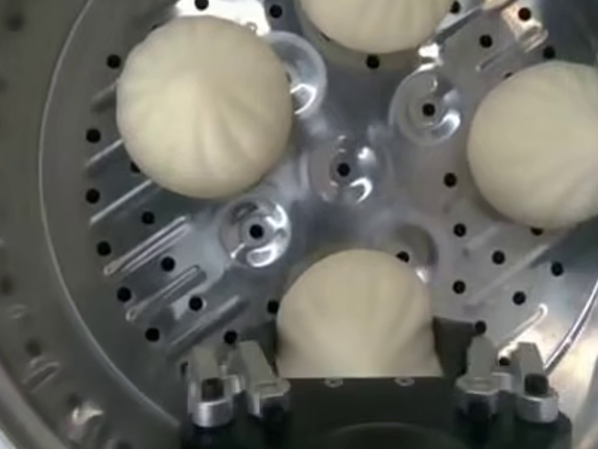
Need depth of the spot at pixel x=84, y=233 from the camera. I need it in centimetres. That's 23.6 centimetres.
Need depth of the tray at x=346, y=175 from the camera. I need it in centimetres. That's 23.7 centimetres.
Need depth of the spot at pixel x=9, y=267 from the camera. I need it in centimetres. That's 20.1 centimetres.
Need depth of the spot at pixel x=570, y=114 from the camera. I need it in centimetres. That's 19.5 centimetres.
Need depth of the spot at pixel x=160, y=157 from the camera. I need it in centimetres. That's 20.0 centimetres.
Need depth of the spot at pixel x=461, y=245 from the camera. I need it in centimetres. That's 23.7 centimetres.
